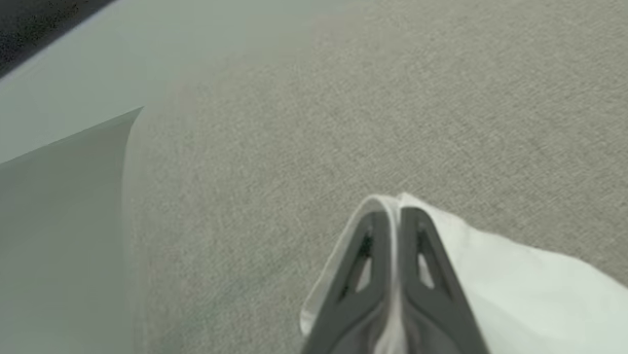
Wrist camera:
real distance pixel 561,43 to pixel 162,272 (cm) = 26.4
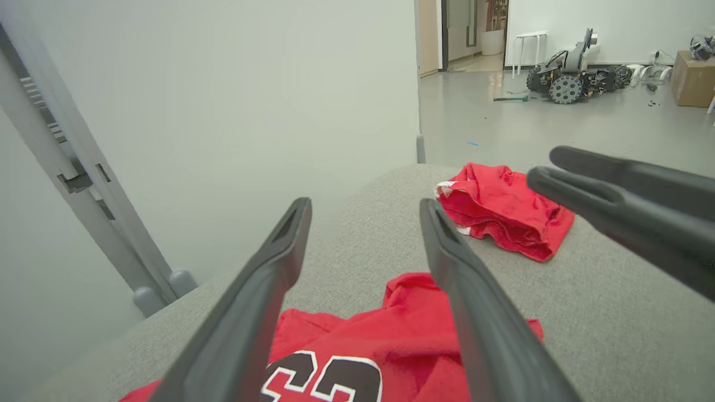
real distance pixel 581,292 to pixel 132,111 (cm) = 68.8
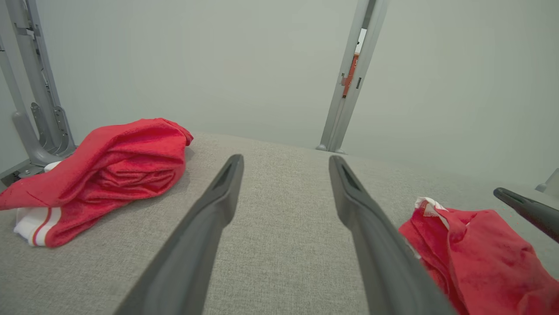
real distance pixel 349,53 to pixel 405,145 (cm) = 38.5
